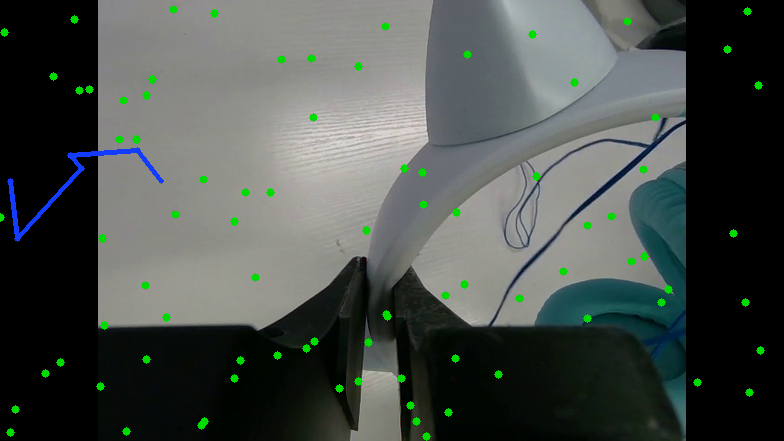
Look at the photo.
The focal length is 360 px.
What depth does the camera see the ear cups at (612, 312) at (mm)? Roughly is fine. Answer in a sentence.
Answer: The estimated depth of the ear cups at (612, 312) from the camera is 181 mm.
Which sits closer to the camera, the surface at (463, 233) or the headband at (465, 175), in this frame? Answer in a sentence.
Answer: In the comparison between the surface at (463, 233) and the headband at (465, 175), the closer to the camera is the headband at (465, 175).
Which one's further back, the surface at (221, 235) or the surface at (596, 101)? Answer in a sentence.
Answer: Between the surface at (221, 235) and the surface at (596, 101), the greater distance from the camera belongs to the surface at (221, 235).
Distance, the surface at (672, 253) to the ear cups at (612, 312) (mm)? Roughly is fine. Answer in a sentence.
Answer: Measured point to point, the surface at (672, 253) and the ear cups at (612, 312) are 62 mm apart.
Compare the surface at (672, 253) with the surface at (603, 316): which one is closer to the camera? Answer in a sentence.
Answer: The nearer to the camera, of the surface at (672, 253) and the surface at (603, 316), is the surface at (672, 253).
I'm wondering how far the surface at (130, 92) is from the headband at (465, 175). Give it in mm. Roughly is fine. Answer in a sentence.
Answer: Measured point to point, the headband at (465, 175) and the surface at (130, 92) are 309 mm apart.
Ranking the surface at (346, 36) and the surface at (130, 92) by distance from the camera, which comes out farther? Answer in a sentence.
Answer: For the surface at (346, 36) versus the surface at (130, 92), the deeper object is the surface at (346, 36).
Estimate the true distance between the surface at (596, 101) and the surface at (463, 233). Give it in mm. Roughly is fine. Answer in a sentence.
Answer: The segment joining the surface at (596, 101) and the surface at (463, 233) has a length of 287 mm.
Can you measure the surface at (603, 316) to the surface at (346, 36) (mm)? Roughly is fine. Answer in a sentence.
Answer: Going straight from the surface at (603, 316) to the surface at (346, 36) covers 314 mm.
